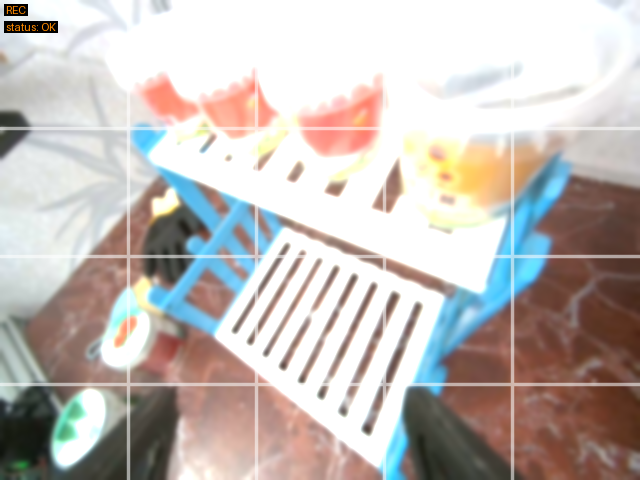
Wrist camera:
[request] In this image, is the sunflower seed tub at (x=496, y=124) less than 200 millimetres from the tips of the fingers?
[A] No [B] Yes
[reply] [B]
